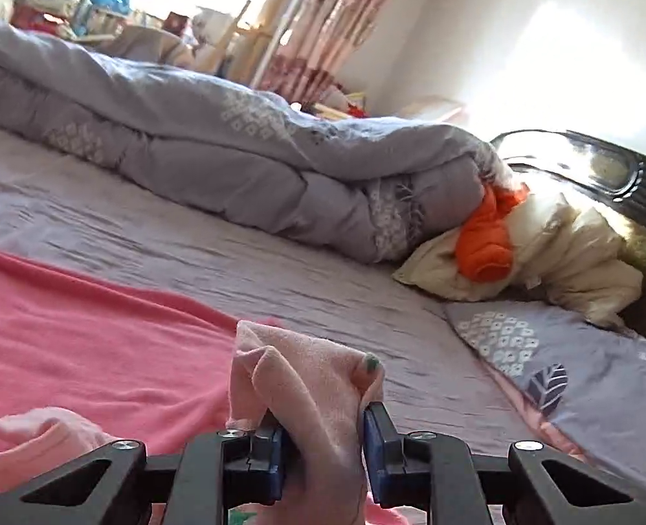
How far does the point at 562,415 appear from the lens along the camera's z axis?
0.584 meters

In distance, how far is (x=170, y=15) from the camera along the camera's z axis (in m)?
2.212

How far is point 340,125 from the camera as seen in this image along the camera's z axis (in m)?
1.057

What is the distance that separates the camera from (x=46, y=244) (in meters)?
0.511

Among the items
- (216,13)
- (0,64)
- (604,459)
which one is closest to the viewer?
(604,459)

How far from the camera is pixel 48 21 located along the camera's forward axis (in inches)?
87.39

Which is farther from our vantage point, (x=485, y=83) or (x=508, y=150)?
(x=485, y=83)

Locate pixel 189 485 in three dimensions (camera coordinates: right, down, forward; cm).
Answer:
(-2.2, 3.6, 7.1)

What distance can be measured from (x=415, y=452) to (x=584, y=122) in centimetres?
141.4

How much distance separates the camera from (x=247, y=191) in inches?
35.74

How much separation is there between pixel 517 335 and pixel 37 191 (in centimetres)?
79.0

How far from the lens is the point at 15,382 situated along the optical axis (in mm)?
293

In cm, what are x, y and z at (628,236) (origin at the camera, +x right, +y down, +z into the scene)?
(68.2, -6.9, 93.2)

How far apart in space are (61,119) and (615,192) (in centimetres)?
121.4

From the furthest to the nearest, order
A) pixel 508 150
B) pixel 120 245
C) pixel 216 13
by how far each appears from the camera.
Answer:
pixel 216 13
pixel 508 150
pixel 120 245

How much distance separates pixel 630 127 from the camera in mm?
1053

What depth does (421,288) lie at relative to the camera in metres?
1.020

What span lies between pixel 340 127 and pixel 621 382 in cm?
75.7

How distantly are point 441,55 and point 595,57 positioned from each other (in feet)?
3.117

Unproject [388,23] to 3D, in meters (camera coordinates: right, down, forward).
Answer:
(0.337, -1.259, 2.319)

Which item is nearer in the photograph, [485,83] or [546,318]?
[546,318]

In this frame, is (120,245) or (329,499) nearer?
(329,499)

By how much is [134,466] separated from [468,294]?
0.927 m
